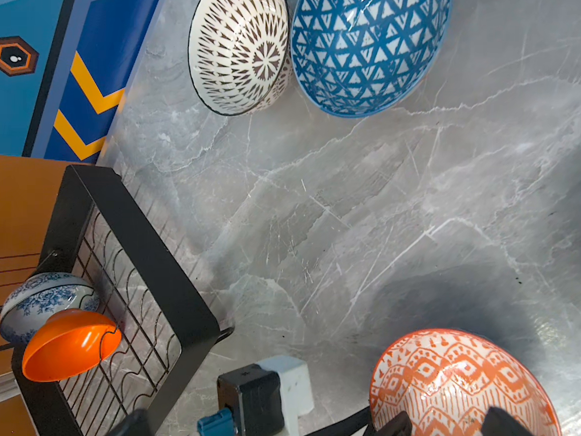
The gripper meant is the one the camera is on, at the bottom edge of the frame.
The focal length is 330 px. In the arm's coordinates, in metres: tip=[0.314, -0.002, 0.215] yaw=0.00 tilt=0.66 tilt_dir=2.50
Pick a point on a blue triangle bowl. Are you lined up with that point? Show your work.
Blue triangle bowl: at (367, 29)
Where the gripper would land if lowered vertically: (446, 282)
Error right in the image ≈ -0.066 m
Error up in the image ≈ 0.192 m
Image right, in the arm's axes = (cos(yaw), sin(yaw)) = (cos(0.00), sin(0.00)) = (1.000, 0.000)
Image up, in the arm's axes = (-sin(yaw), cos(yaw)) = (0.000, 1.000)
Move = error right × image right + error up × image up = -0.066 × (1.000, 0.000) + 0.192 × (0.000, 1.000) = (-0.066, 0.192) m
New position = tip + move = (0.314, -0.002) + (-0.066, 0.192) = (0.248, 0.190) m
Distance to move = √((-0.066)² + 0.192²) = 0.203 m
Lined up (within 0.02 m)? 0.203 ≥ 0.02, so no
